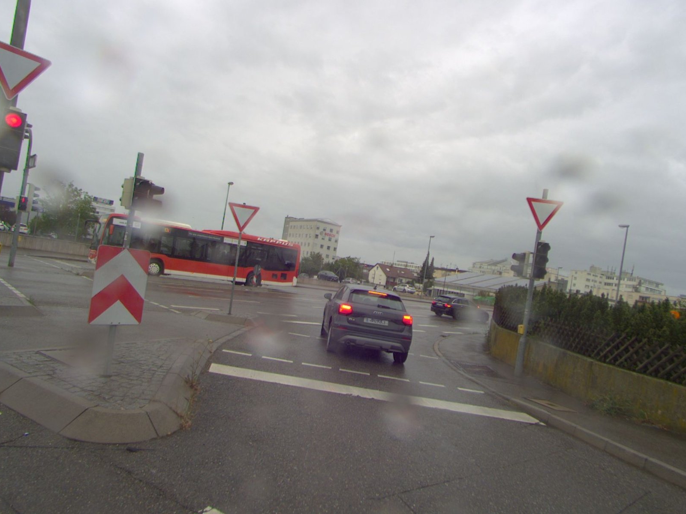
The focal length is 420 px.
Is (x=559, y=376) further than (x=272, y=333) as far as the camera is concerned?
No

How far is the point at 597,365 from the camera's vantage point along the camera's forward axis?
769 cm

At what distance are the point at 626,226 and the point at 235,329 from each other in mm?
30155

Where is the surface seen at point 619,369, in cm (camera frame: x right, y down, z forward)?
(483, 190, 730)

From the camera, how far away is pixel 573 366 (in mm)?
8401

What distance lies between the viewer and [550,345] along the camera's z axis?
31.3ft

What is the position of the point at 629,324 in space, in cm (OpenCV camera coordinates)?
(506, 116, 740)

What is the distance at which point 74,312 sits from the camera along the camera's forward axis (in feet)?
29.0

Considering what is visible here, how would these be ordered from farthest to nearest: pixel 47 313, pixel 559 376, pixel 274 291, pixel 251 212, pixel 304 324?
1. pixel 274 291
2. pixel 304 324
3. pixel 251 212
4. pixel 559 376
5. pixel 47 313

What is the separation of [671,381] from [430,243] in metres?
47.9

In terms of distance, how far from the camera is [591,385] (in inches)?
307

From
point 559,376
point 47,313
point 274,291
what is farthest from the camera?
point 274,291

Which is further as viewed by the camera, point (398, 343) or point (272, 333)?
point (272, 333)

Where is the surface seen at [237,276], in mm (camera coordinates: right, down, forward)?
(-6443, 1173, 25897)

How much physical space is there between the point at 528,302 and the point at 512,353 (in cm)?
139

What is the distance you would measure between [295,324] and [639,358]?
890 cm

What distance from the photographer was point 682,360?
6779 millimetres

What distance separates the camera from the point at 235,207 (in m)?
11.3

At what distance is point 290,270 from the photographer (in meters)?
28.1

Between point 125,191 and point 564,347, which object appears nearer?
point 125,191

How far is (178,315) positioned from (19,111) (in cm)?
562

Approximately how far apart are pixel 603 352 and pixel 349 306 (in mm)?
4836

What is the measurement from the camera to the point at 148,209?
855cm
